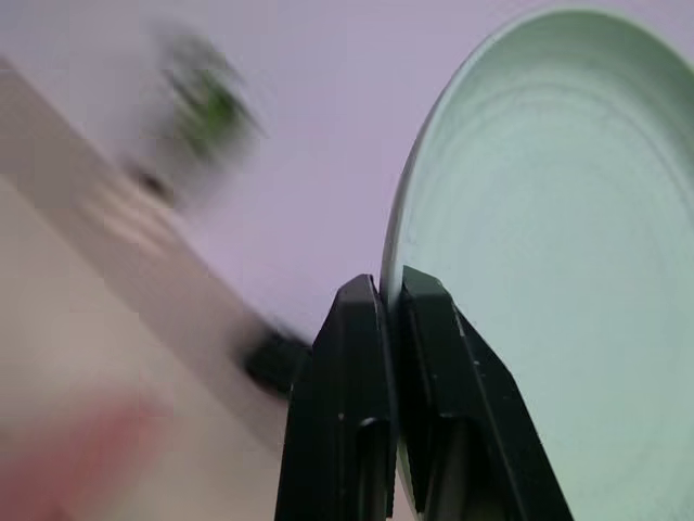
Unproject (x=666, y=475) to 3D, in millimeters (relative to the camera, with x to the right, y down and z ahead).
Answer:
(108, 71, 141)

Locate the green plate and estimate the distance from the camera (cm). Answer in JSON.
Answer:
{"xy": [554, 271], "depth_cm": 13.8}

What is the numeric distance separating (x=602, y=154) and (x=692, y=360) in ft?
0.267

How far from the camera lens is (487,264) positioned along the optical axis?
0.420 ft

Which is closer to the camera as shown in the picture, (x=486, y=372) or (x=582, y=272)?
(x=486, y=372)

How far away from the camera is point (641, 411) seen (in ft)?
0.470

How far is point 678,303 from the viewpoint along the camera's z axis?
0.516 ft

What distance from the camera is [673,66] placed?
0.146 metres

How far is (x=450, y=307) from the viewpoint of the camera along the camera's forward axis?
75mm

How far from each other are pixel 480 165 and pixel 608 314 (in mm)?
69

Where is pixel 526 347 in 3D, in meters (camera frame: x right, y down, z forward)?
(0.057, 0.026, 0.129)

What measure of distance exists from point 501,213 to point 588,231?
39 mm

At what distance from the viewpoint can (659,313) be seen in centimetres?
15.3

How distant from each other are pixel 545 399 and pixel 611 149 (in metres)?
0.094

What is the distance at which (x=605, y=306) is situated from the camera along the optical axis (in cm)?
14.4

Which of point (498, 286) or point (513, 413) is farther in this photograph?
point (498, 286)

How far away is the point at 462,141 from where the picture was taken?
0.410ft
